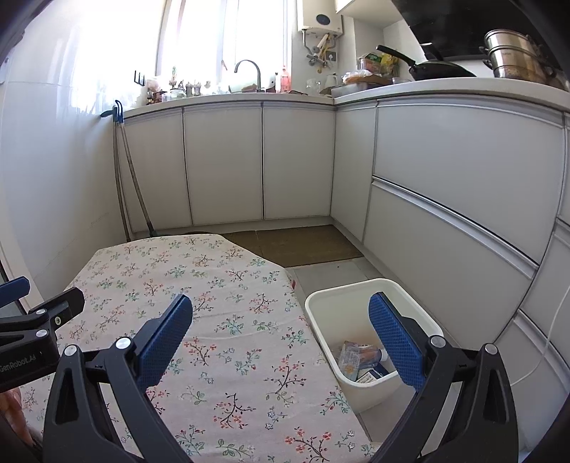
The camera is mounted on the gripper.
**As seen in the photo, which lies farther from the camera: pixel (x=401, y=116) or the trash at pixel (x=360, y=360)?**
Ranking pixel (x=401, y=116) and the trash at pixel (x=360, y=360) by depth, the farther comes out as pixel (x=401, y=116).

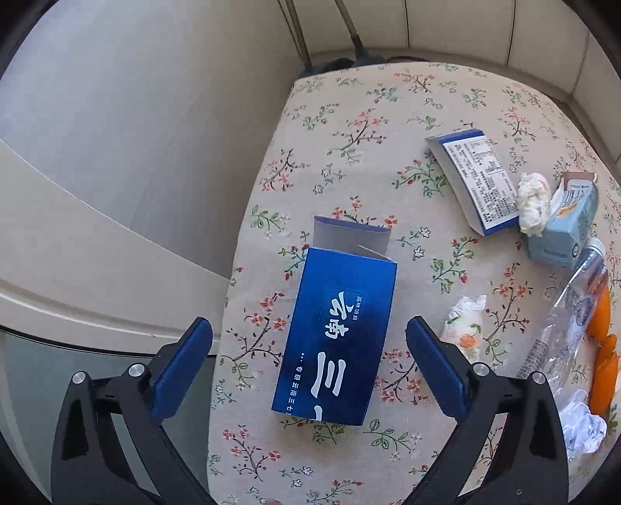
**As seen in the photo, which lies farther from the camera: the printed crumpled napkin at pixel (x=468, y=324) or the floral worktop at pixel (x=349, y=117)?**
Ranking the printed crumpled napkin at pixel (x=468, y=324) and the floral worktop at pixel (x=349, y=117) by depth, the farther comes out as the floral worktop.

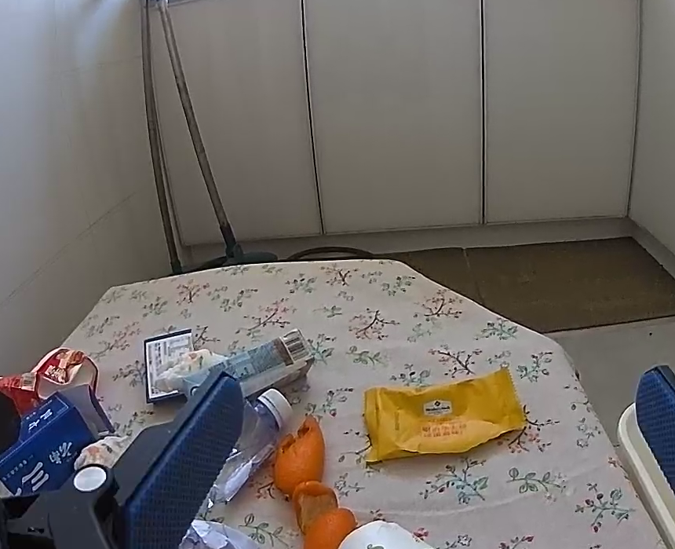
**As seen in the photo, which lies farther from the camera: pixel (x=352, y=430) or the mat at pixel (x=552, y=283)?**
Ranking pixel (x=352, y=430) and the mat at pixel (x=552, y=283) by depth, the farther comes out as the mat at pixel (x=552, y=283).

